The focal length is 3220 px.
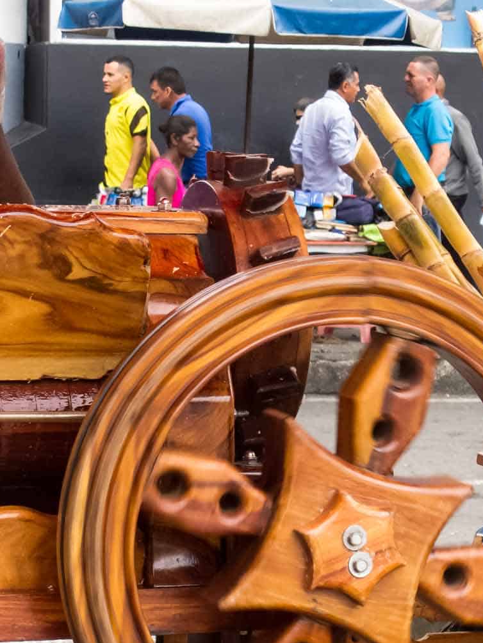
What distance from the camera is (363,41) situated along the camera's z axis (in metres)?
21.0

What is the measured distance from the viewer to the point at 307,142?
18498 mm

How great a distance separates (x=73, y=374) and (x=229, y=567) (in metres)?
0.23

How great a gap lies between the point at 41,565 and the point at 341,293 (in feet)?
1.47

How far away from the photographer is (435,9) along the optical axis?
21.2 metres

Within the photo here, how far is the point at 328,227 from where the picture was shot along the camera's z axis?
660 inches

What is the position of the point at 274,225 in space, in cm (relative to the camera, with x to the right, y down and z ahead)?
(3, -9, 294)

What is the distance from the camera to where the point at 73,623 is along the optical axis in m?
2.44

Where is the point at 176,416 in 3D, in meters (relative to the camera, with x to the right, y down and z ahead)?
(-0.05, 0.07, 2.52)

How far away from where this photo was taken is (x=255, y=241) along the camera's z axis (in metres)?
2.93

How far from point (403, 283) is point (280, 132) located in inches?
729

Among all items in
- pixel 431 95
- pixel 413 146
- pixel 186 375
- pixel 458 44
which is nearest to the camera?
pixel 186 375

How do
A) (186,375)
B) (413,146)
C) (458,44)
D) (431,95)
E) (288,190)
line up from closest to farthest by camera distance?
(186,375) < (288,190) < (413,146) < (431,95) < (458,44)

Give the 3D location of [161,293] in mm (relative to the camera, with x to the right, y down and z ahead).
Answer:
(-69, -24, 2783)

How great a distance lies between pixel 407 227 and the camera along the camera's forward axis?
364cm

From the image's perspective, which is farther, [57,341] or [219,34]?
[219,34]

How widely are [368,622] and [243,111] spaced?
59.5ft

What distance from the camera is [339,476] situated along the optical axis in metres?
2.52

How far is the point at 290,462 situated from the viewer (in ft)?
8.20

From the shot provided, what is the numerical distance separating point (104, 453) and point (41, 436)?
384 millimetres

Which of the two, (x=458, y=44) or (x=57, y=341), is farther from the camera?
(x=458, y=44)

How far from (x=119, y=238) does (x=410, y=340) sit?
0.82ft

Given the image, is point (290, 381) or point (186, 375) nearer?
point (186, 375)
